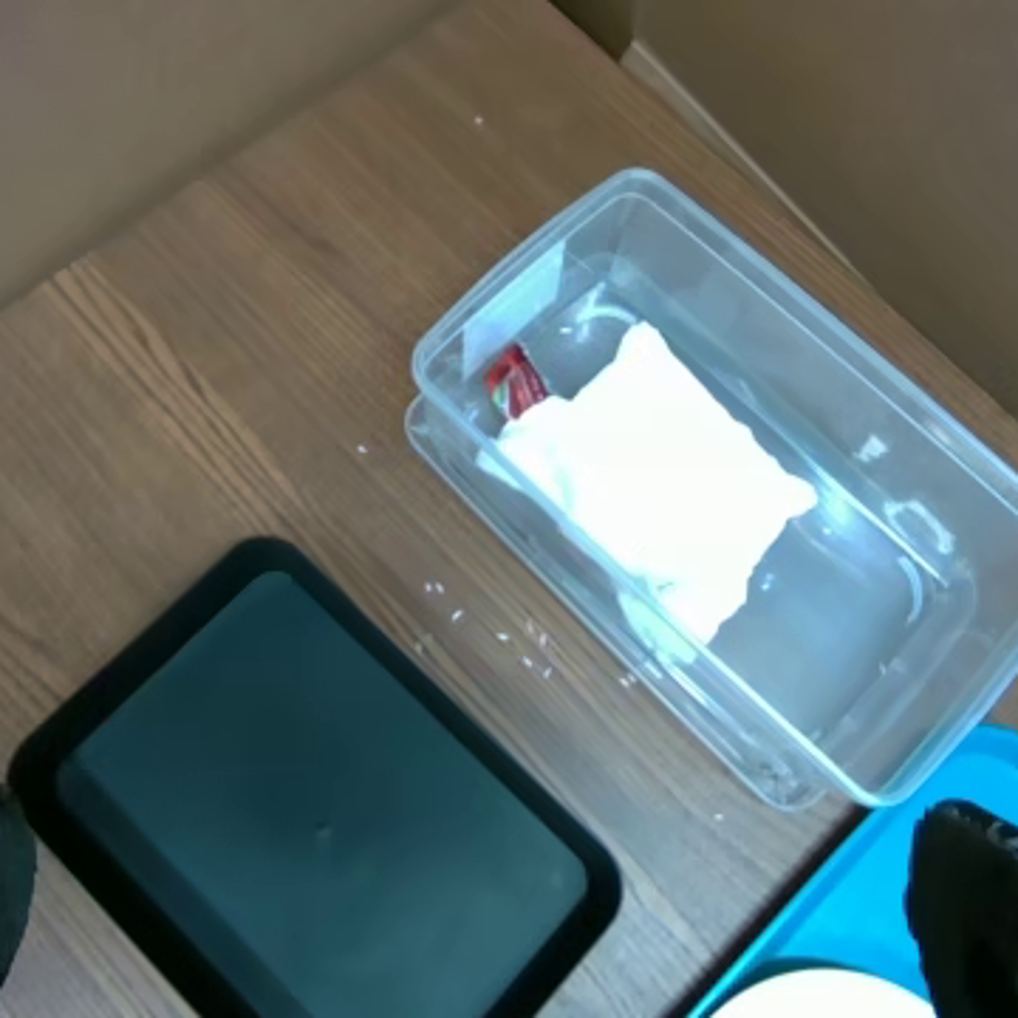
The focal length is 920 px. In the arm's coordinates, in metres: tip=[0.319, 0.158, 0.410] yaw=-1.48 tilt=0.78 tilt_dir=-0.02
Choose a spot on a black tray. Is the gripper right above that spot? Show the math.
Black tray: at (306, 832)
Going straight down, the gripper lands at: (392, 820)
Gap right in the picture ~ -0.044 m
Gap up in the picture ~ -0.007 m
Picture right, in the arm's axes = (cos(yaw), sin(yaw)) = (cos(-1.48), sin(-1.48)) = (0.091, -0.996)
Picture up, in the arm's axes = (-sin(yaw), cos(yaw)) = (0.996, 0.091)
Move = gap right * picture right + gap up * picture up = -0.044 * (0.091, -0.996) + (-0.007) * (0.996, 0.091) = (-0.011, 0.043) m
New position = tip + move = (0.319, 0.158) + (-0.011, 0.043) = (0.308, 0.201) m
Length of the move = sqrt((-0.011)**2 + 0.043**2) = 0.044 m
Lined up (within 0.02 m)? 0.044 >= 0.02, so no
